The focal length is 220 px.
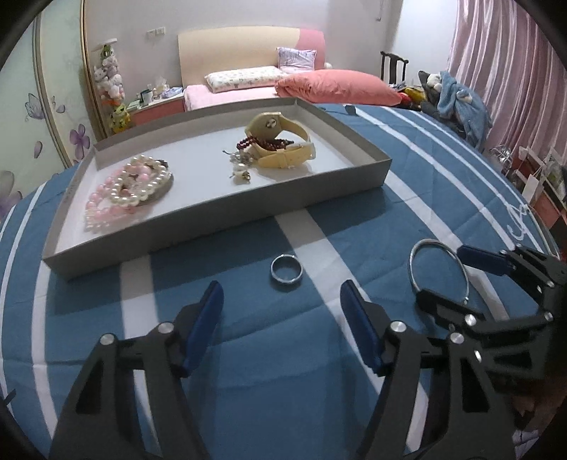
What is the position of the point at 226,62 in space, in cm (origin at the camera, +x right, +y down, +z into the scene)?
(-52.0, -154.7, 151.1)

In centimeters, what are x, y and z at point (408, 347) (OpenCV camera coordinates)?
(4.5, 4.2, 6.1)

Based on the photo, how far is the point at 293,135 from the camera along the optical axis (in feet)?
0.885

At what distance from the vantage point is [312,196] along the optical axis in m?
0.174

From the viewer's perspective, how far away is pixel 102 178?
0.204 meters

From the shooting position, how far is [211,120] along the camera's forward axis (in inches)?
10.63

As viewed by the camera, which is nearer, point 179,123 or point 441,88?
point 179,123

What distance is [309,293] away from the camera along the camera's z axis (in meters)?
0.133

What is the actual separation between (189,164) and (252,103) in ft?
0.472

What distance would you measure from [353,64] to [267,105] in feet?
8.852

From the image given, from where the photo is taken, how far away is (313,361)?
0.105 meters

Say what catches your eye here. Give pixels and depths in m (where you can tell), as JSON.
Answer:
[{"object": "cream strap watch", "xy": [285, 159], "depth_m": 0.201}, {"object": "shallow grey cardboard box lid", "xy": [220, 209], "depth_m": 0.141}, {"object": "wide silver ring", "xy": [286, 274]}]

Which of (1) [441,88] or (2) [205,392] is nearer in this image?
(2) [205,392]

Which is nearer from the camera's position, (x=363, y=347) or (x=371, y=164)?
(x=363, y=347)

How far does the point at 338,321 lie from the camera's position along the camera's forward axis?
4.78 inches

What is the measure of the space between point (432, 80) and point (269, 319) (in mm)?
2318

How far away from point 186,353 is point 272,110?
32.8 cm

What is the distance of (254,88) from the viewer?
143.5 centimetres
